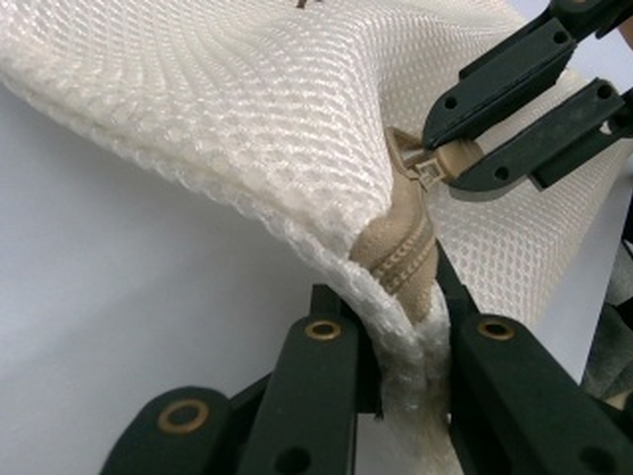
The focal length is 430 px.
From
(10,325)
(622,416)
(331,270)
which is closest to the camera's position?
(622,416)

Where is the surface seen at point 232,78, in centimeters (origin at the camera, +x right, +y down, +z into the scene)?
(-1.8, -3.4, 9.2)

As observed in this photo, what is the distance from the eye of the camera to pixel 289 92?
0.087m

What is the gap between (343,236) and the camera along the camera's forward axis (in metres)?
0.072

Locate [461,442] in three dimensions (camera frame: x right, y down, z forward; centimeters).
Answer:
(2.4, 3.4, 6.9)

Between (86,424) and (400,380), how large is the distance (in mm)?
70

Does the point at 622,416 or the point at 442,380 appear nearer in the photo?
the point at 622,416

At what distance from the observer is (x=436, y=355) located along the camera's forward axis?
72mm

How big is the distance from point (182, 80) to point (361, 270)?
0.058m

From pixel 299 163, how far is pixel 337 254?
0.059 feet

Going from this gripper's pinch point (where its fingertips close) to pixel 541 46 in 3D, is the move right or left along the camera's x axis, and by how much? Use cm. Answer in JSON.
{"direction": "right", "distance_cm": 3.6}

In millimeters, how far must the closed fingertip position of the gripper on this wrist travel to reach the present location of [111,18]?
96

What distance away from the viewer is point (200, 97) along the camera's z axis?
0.087 meters

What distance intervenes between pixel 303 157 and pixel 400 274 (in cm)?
2.7

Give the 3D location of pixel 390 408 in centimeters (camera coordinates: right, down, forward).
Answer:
(1.4, 3.2, 8.0)

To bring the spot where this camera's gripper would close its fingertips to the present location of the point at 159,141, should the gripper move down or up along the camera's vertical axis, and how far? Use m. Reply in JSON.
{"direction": "up", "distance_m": 0.025}

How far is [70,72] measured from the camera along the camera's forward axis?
94mm

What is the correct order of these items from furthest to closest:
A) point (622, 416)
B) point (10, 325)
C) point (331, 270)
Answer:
point (10, 325) → point (331, 270) → point (622, 416)

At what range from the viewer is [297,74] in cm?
9.0

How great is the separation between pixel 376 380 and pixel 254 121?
53mm

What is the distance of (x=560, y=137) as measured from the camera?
0.289 ft

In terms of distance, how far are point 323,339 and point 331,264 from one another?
1.3 centimetres

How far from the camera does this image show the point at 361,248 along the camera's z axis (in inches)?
2.83

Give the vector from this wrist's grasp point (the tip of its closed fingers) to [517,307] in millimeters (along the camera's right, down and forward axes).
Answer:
(57, 18, 39)

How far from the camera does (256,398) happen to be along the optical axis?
0.065 m

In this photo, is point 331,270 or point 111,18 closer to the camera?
point 331,270

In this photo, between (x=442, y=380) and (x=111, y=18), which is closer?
(x=442, y=380)
